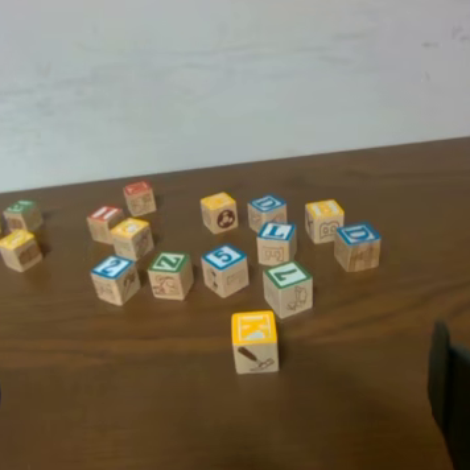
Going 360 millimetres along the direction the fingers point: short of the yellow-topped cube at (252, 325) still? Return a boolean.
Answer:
false
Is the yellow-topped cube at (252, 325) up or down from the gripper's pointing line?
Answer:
You'd move down.
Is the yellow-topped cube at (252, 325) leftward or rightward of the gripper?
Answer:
The yellow-topped cube at (252, 325)? right.
